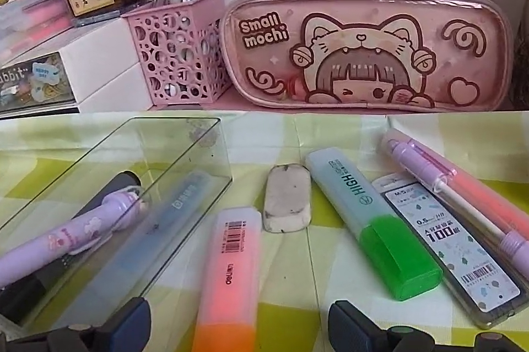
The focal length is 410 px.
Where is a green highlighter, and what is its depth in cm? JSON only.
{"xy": [377, 231], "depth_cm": 18.4}
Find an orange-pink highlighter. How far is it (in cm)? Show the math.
Pixel: (225, 297)
Edges: (197, 311), (257, 316)
Size in pixels = √((257 − 197)² + (316 − 311)²) = 60 px
Real size ≈ 2.5 cm
Depth = focal length × real size / size in pixels = 410 × 2.5 / 60 = 17.1 cm
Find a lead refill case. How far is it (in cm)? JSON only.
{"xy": [460, 253], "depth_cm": 17.2}
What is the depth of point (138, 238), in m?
0.203
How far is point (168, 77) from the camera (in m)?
0.377
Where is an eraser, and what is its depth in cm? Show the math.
Pixel: (287, 200)
Edges: (263, 198), (311, 199)
Size in pixels = √((311 − 263)² + (199 − 198)²) = 48 px
Real size ≈ 2.7 cm
Depth = focal length × real size / size in pixels = 410 × 2.7 / 48 = 23.1 cm
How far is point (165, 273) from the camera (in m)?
0.208
